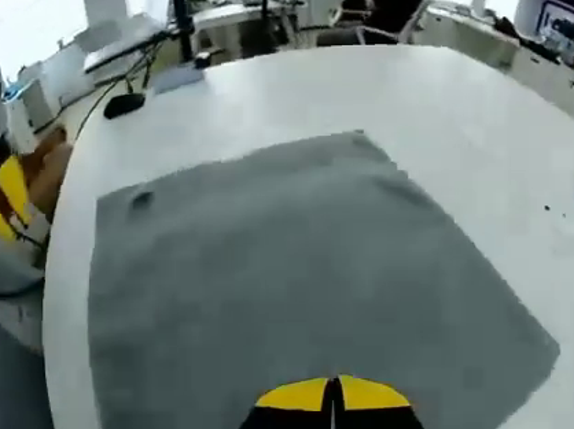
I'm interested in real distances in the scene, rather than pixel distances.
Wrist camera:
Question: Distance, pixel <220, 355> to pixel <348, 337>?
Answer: 9.2 centimetres.

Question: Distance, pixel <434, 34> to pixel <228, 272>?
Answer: 335.2 centimetres.

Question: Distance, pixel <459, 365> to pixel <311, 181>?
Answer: 22.2 centimetres.

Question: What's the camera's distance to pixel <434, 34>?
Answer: 239.8 centimetres.

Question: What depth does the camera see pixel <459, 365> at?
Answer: 16.0 centimetres.

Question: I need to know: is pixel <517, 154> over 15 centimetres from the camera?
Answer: Yes.

